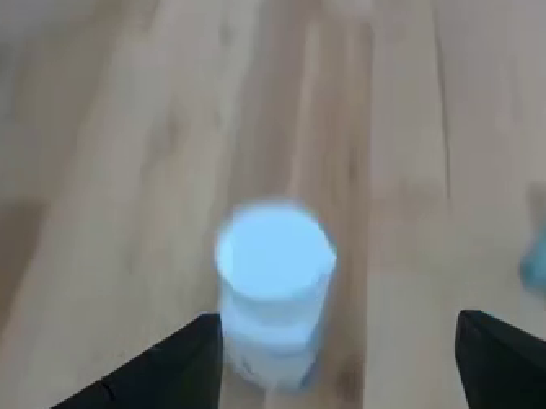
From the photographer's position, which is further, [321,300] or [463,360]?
[321,300]

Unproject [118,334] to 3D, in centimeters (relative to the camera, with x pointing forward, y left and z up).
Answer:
(25.3, 7.5, -6.3)

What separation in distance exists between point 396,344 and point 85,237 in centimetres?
17.2

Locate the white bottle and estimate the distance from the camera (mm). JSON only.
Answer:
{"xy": [273, 287], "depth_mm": 171}

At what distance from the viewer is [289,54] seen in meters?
0.366

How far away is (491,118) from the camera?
12.75 inches

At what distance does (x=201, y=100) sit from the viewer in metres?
0.344

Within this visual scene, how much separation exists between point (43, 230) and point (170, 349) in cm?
23.3

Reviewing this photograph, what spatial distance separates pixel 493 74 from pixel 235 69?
16.9 cm

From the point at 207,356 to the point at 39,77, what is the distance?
330mm

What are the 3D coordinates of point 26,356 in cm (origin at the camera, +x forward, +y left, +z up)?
(25.0, 11.7, -7.2)

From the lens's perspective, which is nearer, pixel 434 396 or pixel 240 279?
pixel 240 279

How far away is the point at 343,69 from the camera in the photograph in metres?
0.355

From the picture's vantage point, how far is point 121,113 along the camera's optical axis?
0.341m

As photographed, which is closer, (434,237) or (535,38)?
(434,237)

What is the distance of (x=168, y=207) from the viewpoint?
0.296m

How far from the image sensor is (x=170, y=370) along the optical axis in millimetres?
76

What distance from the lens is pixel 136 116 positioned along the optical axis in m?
0.338
